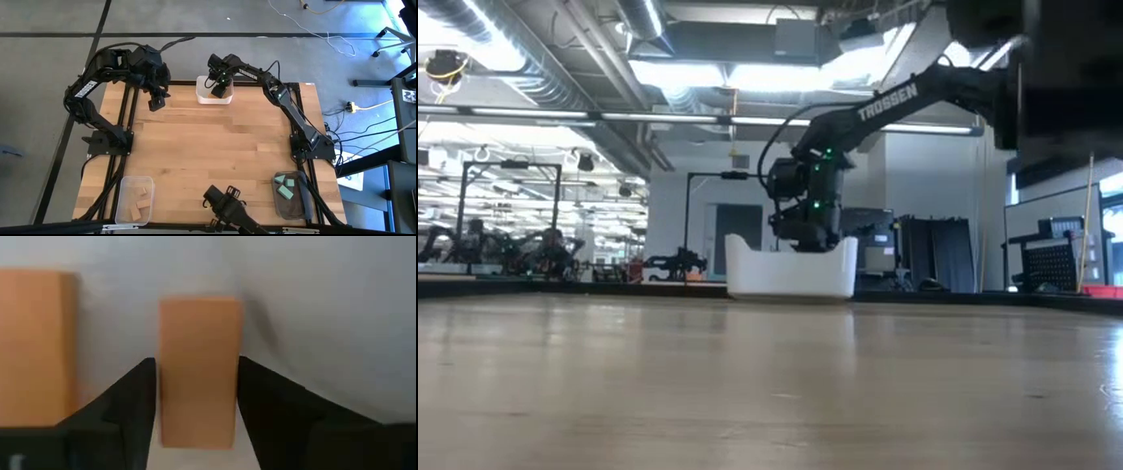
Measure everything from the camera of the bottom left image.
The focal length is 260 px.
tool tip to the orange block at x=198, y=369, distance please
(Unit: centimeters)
0.8cm

